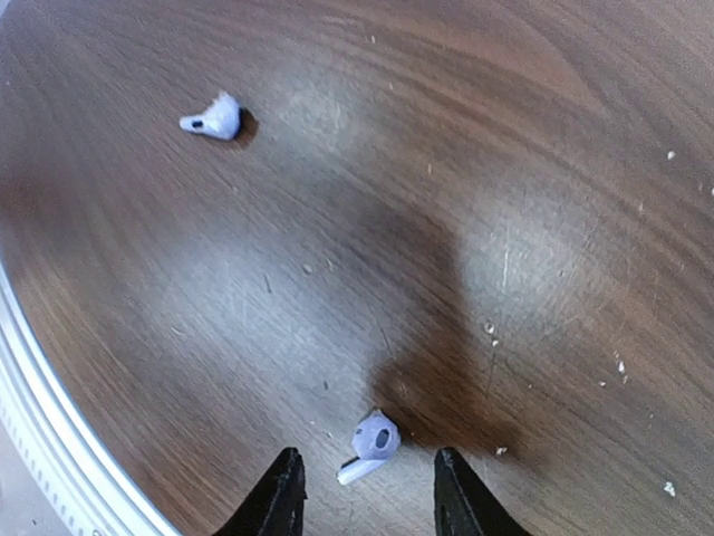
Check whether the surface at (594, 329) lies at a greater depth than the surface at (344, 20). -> no
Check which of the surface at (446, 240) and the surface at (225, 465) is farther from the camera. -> surface at (225, 465)
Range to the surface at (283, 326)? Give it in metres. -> 0.134
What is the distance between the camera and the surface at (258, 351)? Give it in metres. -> 0.137
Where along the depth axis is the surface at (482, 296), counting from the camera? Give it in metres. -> 0.116
